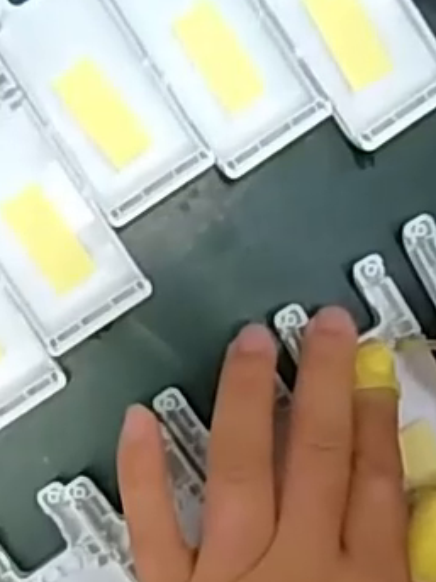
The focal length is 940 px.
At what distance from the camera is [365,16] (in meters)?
0.319

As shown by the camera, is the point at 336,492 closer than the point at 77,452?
Yes

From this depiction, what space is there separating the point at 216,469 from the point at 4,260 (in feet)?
0.319

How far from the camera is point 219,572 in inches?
10.64

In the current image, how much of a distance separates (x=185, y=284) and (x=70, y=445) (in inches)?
2.64

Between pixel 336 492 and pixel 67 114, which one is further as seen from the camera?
pixel 67 114

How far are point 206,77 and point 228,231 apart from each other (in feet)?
0.163

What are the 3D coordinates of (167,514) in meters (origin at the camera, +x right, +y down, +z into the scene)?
(-0.015, 0.066, 0.272)

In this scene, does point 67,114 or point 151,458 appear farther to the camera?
point 67,114

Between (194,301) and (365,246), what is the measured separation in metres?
0.059

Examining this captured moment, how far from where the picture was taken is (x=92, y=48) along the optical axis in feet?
1.029

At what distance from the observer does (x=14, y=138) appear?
0.308m

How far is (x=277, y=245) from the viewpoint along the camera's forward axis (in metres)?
0.317

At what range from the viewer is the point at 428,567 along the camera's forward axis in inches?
11.46

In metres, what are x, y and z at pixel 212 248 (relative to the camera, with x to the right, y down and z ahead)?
(-0.002, -0.014, 0.314)

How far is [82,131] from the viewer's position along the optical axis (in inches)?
12.26

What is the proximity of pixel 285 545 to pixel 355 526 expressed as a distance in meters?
0.021

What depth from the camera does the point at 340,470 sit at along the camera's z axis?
277 mm

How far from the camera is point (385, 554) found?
0.272 meters

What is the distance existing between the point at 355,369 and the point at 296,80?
0.307 feet

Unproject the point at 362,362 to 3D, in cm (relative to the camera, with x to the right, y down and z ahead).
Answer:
(4.6, 2.3, 30.7)
